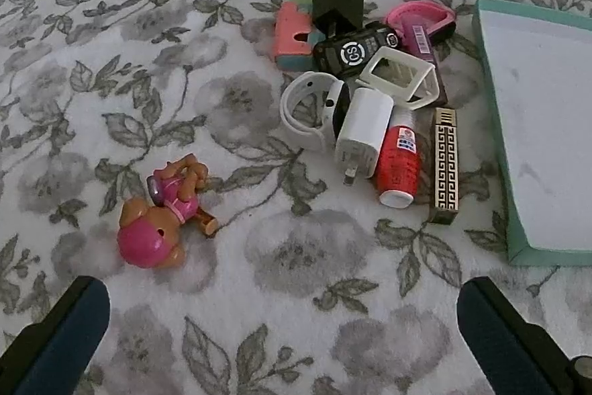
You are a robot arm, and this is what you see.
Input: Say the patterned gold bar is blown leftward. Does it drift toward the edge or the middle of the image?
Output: the middle
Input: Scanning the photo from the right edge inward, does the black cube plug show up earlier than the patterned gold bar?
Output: no
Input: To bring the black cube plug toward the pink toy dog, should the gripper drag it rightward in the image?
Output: no
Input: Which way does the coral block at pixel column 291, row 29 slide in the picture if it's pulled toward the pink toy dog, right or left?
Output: left
